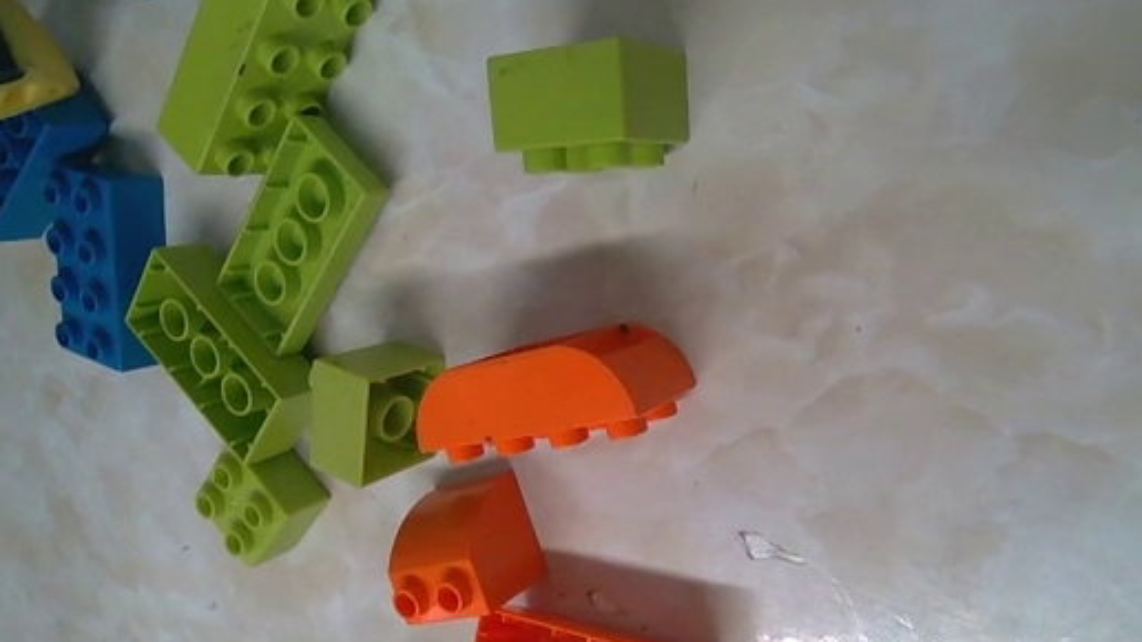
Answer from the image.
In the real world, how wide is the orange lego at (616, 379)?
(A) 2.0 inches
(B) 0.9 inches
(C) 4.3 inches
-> (B)
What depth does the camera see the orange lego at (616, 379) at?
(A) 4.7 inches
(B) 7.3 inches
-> (B)
